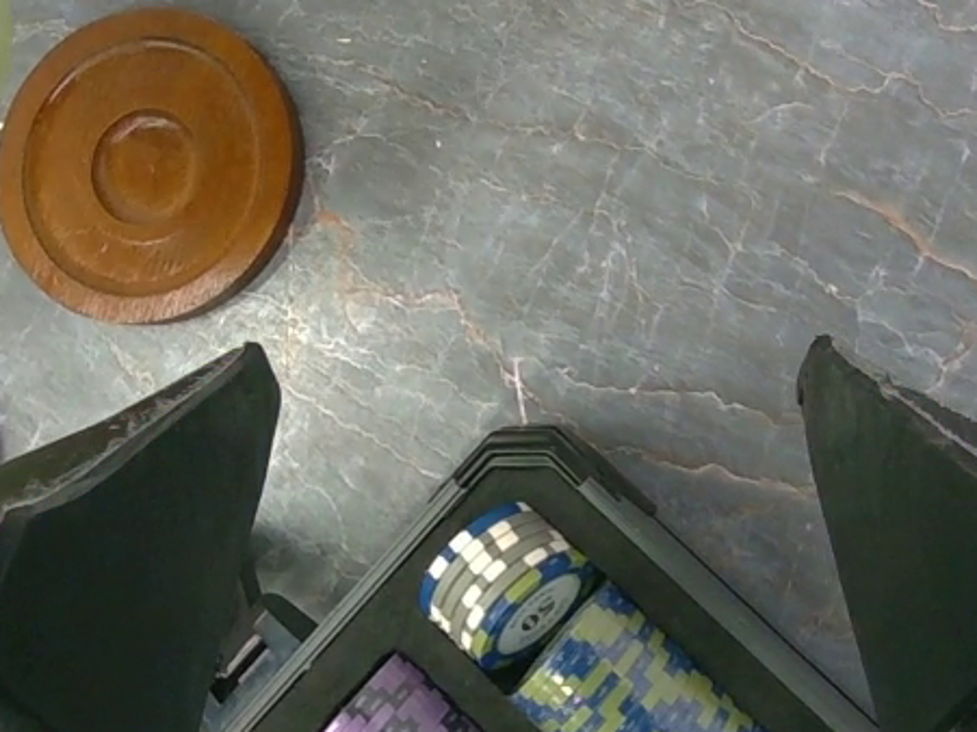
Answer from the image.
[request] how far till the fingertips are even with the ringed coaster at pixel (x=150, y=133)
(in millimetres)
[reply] 157
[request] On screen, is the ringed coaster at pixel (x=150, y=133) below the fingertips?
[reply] no
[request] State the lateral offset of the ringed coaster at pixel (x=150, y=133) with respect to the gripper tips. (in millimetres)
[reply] left 135
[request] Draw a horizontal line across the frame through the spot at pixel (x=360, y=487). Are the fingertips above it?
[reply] yes
